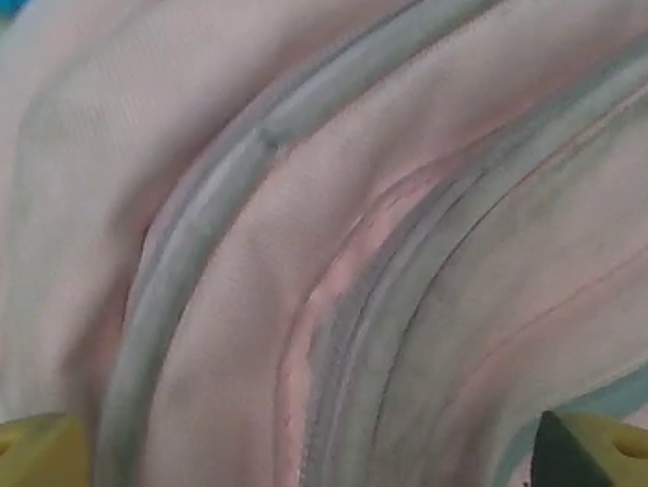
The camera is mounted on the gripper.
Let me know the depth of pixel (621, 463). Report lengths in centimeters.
The camera is 7.9 cm from pixel (621, 463).

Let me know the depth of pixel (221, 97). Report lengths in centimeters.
The camera is 12.0 cm from pixel (221, 97).

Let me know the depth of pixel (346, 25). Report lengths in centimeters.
The camera is 12.6 cm from pixel (346, 25).

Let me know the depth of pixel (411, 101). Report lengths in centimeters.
The camera is 12.5 cm from pixel (411, 101).

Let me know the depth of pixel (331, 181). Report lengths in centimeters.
The camera is 12.2 cm from pixel (331, 181).

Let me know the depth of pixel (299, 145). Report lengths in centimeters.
The camera is 11.9 cm from pixel (299, 145).

